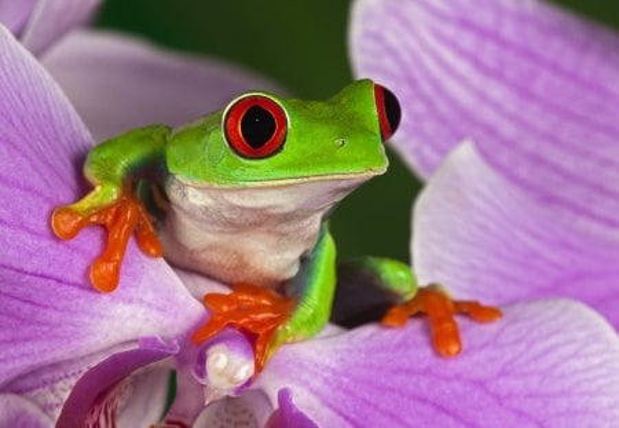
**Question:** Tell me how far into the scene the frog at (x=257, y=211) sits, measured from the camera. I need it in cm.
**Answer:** 24.6 centimeters.

